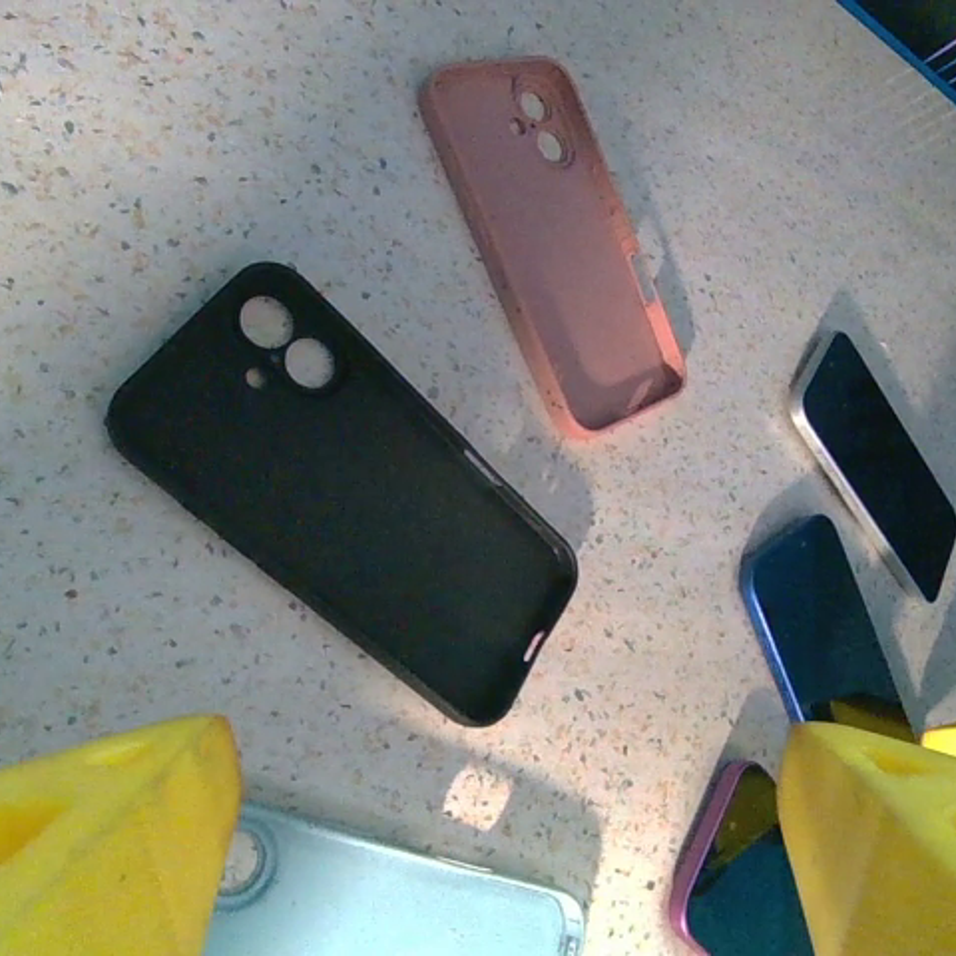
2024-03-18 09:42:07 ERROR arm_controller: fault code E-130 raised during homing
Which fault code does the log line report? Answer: The log line reports fault code E-130.
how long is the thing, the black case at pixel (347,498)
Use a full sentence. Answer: The estimate for the length of the black case at pixel (347,498) is 0.151 metres.
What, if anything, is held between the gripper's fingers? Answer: The gripper isn't holding anything.
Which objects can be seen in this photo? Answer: There are three phone cases, three phones, and the gripper's two yellow fingers, plus part of a dark, blue-edged object in a corner.
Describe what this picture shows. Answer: A pair of yellow gripper fingers reaches over a pale speckled surface where black, pink and light blue phone cases lie near three phones with dark screens.
